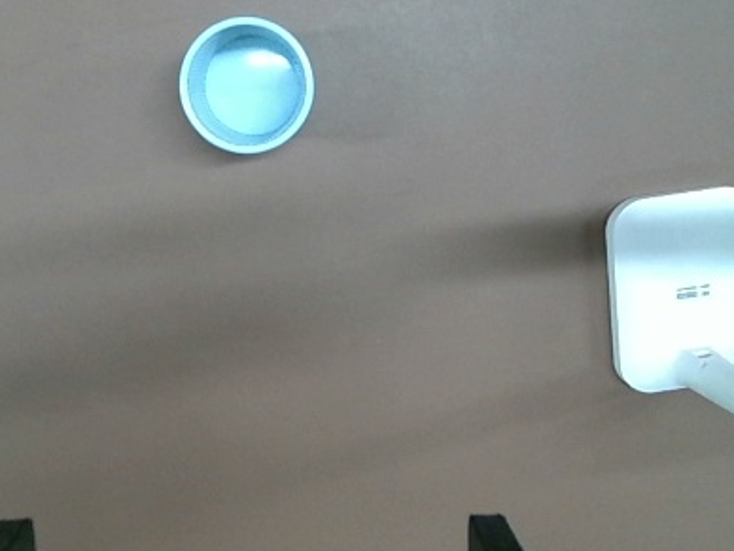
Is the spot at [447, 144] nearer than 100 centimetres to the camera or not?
Yes
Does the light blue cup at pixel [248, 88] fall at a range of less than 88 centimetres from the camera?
Yes
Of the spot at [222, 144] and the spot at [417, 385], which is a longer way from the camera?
The spot at [417, 385]
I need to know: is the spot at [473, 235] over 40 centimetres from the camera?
Yes
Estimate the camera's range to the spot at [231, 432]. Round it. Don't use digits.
Sixty-four centimetres
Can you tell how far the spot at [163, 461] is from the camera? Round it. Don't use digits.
Sixty-four centimetres
